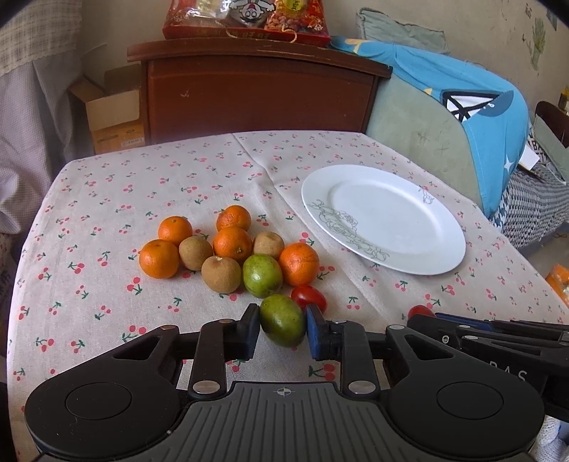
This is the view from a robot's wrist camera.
The plate @ (437, 248) is how far from the red snack box @ (245, 21)? Tell me briefly.
Answer:
The distance from the red snack box @ (245, 21) to the plate @ (437, 248) is 593 millimeters.
Depth of the plate @ (437, 248) from the viewer? Tell me briefly.
Answer:
The camera is separated from the plate @ (437, 248) by 254 millimeters.
Going by depth from the camera, is point (201, 386) the nearer one relative to the green fruit @ (282, 320)? True or false?
Answer:
True
I'd like the distance from the camera to the brown wooden cabinet @ (256, 95). Tell me briefly.
Answer:
The camera sees the brown wooden cabinet @ (256, 95) at a depth of 400 millimeters.
Next, the distance between the cardboard box @ (113, 113) and point (495, 163). Tell me briefly.
Answer:
Measured point to point, the cardboard box @ (113, 113) and point (495, 163) are 689 millimeters apart.
depth of point (72, 237)
Tell me briefly.
Answer:
Along the camera's viewing axis, point (72, 237) is 199 millimeters out.
